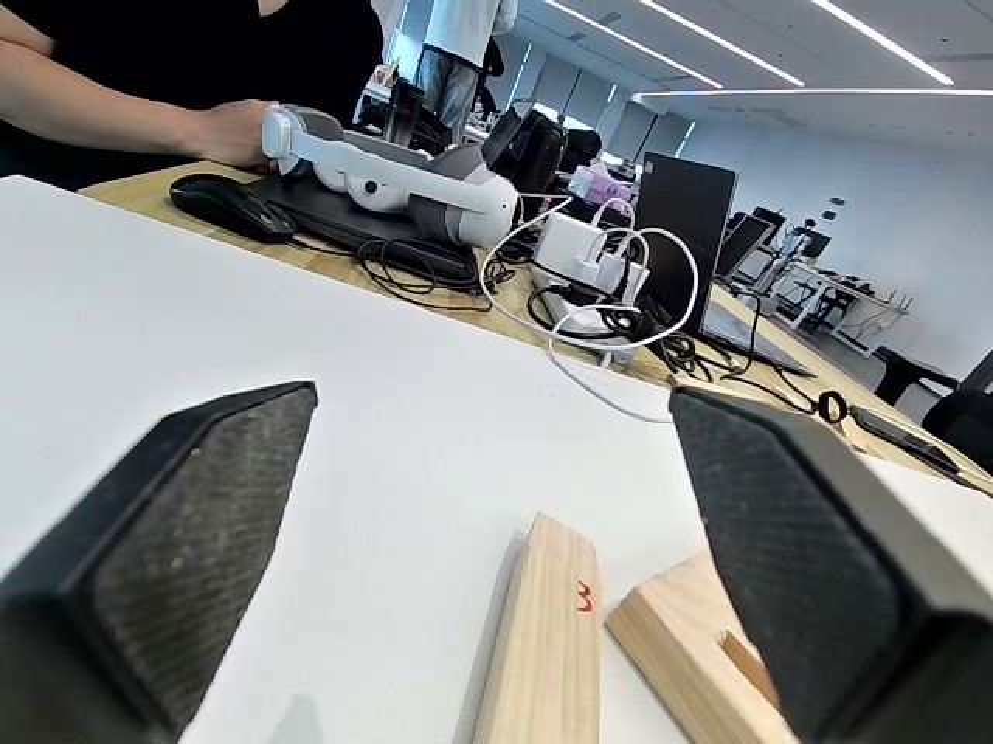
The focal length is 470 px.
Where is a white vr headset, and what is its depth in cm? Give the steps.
Position in the image: (456, 200)
Opposite edges: (262, 148), (515, 205)
Apparent size = √((515 − 262)² + (205 − 148)²) = 259 px
True size ≈ 27.7 cm
Depth = focal length × true size / apparent size = 470 × 27.7 / 259 = 50.3 cm
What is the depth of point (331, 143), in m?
0.503
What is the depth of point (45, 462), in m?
0.180
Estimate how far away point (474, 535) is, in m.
0.229
